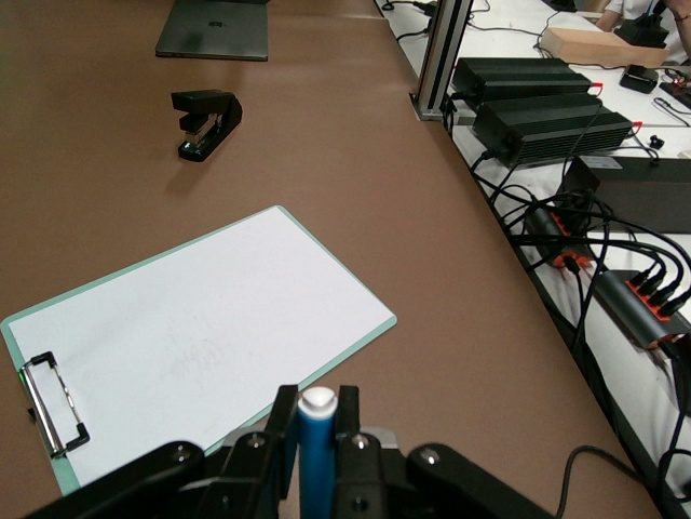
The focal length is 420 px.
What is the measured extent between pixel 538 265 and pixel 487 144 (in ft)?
0.901

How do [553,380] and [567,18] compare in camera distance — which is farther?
[567,18]

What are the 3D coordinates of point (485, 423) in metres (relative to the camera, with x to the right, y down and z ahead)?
(0.123, 0.144, 0.371)

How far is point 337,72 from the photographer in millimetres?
830

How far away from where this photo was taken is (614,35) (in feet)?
3.477

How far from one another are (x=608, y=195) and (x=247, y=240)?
0.466m

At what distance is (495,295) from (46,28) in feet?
3.196

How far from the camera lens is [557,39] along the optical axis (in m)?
1.014

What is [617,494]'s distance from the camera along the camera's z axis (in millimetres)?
342

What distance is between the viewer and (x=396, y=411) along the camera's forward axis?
14.54 inches

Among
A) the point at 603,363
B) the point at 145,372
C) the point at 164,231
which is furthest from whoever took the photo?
the point at 164,231

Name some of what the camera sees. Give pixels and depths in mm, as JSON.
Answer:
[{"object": "blue marker", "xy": [319, 460], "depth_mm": 148}]

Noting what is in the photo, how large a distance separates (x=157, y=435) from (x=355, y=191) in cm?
37.7

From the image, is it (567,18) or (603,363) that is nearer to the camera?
(603,363)

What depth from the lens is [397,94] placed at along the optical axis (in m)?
0.795

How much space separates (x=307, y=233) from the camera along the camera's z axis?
509mm

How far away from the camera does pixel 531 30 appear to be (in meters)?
1.162

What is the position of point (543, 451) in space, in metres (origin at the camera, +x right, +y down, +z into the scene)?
(0.170, 0.165, 0.360)
